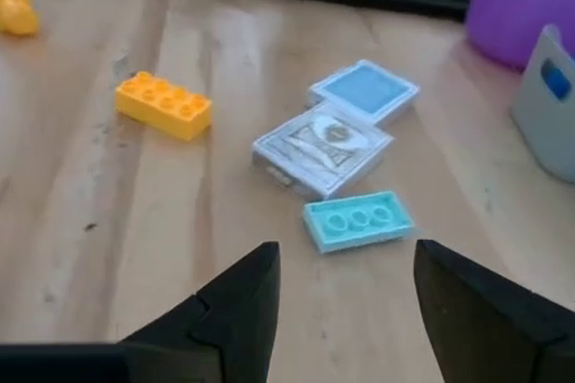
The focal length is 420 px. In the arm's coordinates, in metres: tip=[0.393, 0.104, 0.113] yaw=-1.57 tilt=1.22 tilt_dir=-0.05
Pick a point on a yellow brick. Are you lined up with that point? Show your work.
Yellow brick: pixel (174, 110)
Spot straight below the gripper: below the image
Gap right in the image ≈ -0.092 m
Gap up in the image ≈ 0.187 m
Image right, in the arm's axes = (cos(yaw), sin(yaw)) = (cos(-1.57), sin(-1.57)) = (0.001, -1.000)
Image up, in the arm's axes = (-sin(yaw), cos(yaw)) = (1.000, 0.001)
Move = gap right × image right + gap up × image up = -0.092 × (0.001, -1.000) + 0.187 × (1.000, 0.001) = (0.187, 0.092) m
Goal = tip + move = (0.393, 0.104) + (0.187, 0.092) = (0.580, 0.196) m
Length of the move = √(0.187² + 0.092²) = 0.208 m
Lined up (within 0.02 m)? 0.208 ≥ 0.02, so no
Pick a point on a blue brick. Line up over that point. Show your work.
Blue brick: pixel (350, 222)
Spot straight below the gripper: below the image
Gap right in the image ≈ 0.031 m
Gap up in the image ≈ 0.111 m
Image right, in the arm's axes = (cos(yaw), sin(yaw)) = (cos(-1.57), sin(-1.57)) = (0.001, -1.000)
Image up, in the arm's axes = (-sin(yaw), cos(yaw)) = (1.000, 0.001)
Move = gap right × image right + gap up × image up = 0.031 × (0.001, -1.000) + 0.111 × (1.000, 0.001) = (0.111, -0.031) m
Goal = tip + move = (0.393, 0.104) + (0.111, -0.031) = (0.504, 0.073) m
Length of the move = √(0.111² + (-0.031)²) = 0.115 m
Lined up before moving (within 0.02 m)? 0.115 ≥ 0.02, so no
